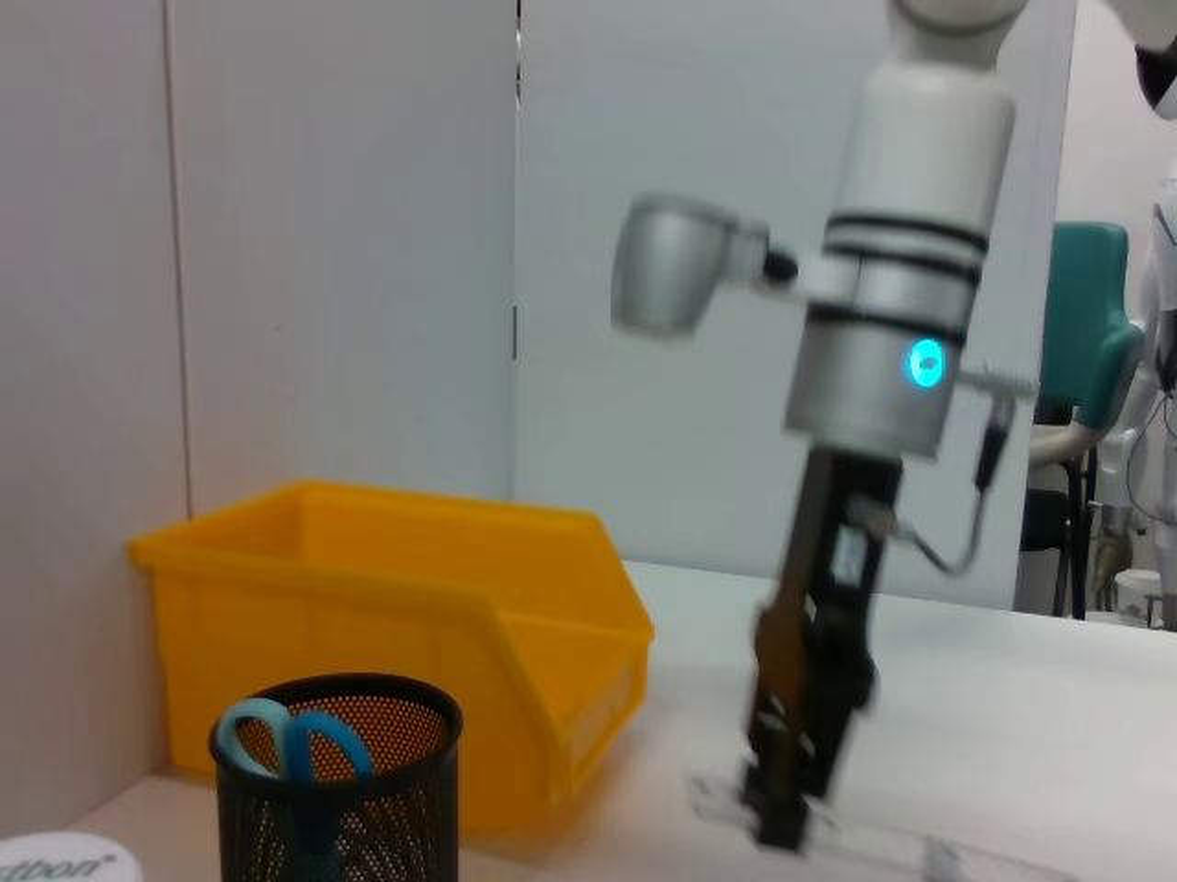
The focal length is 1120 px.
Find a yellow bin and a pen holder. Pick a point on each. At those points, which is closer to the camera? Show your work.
Yellow bin: pixel (545, 638), depth ≈ 59.7 cm
Pen holder: pixel (341, 827), depth ≈ 34.5 cm
Depths: 34.5 < 59.7
Closer to the camera: pen holder
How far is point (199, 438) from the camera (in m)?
0.565
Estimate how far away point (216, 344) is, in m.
0.570
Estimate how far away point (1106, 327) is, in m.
1.686
